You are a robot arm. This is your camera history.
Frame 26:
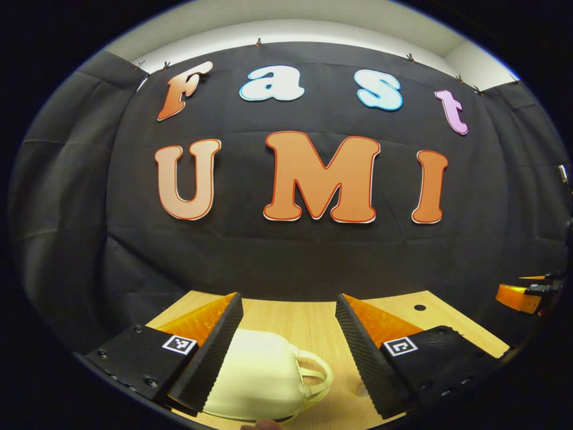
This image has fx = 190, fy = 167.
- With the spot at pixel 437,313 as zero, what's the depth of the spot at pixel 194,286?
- 29.9 cm
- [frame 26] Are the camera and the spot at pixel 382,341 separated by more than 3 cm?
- yes
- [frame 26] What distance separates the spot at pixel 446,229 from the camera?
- 44.4 cm
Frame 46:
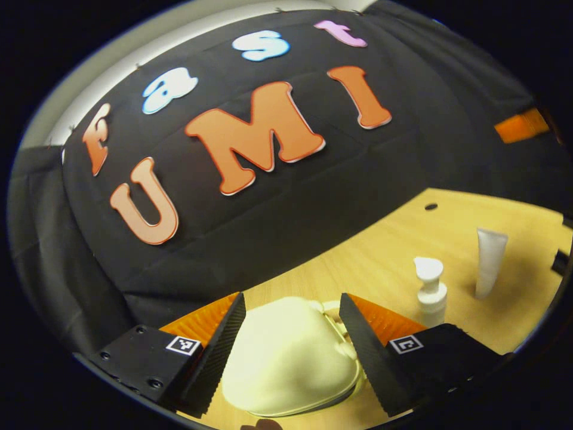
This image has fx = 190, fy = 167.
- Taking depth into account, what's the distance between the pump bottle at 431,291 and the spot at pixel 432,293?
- 0.5 cm
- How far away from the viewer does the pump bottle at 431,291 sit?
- 20.2 cm
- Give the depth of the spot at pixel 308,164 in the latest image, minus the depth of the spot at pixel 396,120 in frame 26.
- 22.6 cm
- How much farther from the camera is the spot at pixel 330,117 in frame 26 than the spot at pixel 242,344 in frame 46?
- 10.6 cm
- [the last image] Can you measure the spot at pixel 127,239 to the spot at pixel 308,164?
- 81.3 cm
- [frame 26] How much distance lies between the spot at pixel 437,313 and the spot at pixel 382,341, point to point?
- 58.3 cm
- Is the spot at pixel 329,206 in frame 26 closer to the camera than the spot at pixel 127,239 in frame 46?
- yes
